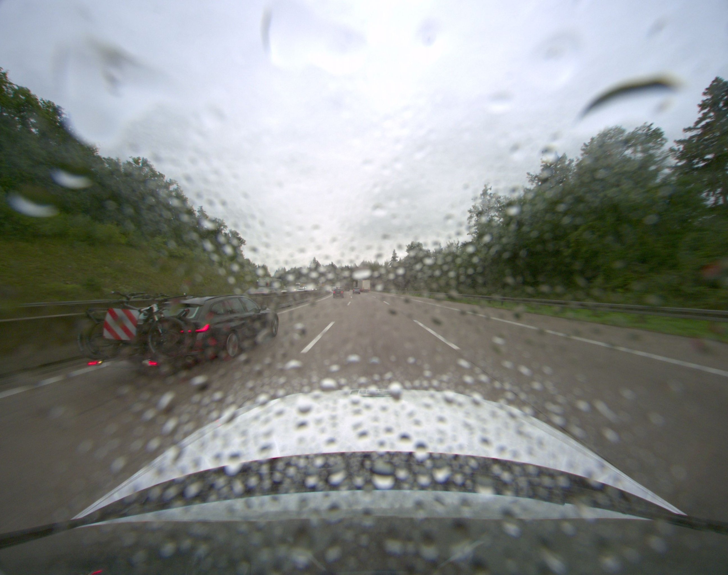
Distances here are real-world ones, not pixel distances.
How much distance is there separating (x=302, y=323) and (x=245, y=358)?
238 inches

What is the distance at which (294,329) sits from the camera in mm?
10186

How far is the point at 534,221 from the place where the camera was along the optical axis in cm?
2200

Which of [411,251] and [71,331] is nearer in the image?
[71,331]

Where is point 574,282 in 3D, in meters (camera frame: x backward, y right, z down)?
(-20.39, 15.35, -0.22)

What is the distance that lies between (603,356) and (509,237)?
18999mm

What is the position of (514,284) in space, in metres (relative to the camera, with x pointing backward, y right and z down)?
(-26.68, 14.20, -0.13)

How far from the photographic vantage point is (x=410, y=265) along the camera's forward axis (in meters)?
73.3

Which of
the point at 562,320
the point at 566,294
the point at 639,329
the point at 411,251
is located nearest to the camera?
the point at 639,329

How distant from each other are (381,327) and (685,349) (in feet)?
26.2

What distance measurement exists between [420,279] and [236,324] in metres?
61.8

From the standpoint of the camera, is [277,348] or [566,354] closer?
[566,354]

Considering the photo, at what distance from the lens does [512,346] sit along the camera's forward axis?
683 centimetres

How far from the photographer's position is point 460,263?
126 ft

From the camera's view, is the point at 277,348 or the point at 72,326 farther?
the point at 277,348

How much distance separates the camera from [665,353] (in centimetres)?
584

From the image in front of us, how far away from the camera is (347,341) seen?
25.6 feet

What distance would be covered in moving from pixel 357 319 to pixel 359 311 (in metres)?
3.91

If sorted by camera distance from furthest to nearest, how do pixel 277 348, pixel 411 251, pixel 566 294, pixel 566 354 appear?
pixel 411 251, pixel 566 294, pixel 277 348, pixel 566 354

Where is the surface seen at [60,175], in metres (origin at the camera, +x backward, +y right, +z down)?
(-3.06, -3.46, -1.22)

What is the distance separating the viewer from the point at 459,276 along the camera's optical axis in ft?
126

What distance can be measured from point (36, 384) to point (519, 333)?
1013 centimetres

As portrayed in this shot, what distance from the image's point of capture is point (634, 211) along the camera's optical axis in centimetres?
1466
